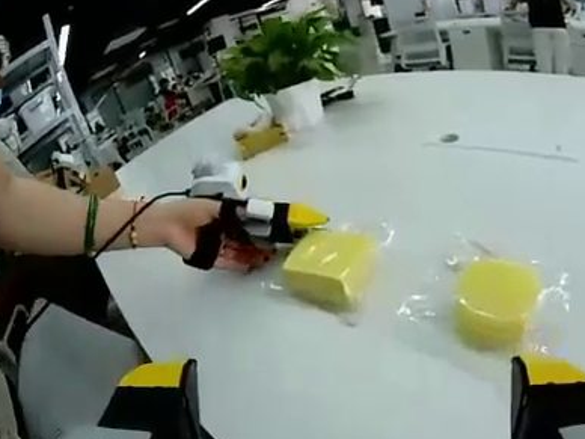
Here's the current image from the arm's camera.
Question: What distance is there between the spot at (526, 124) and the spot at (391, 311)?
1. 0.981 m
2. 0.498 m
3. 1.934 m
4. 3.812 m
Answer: 2.

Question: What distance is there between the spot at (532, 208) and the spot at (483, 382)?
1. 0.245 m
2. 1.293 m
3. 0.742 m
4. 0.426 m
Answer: 1.

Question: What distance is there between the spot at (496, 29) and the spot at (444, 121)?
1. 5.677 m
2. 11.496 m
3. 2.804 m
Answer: 3.

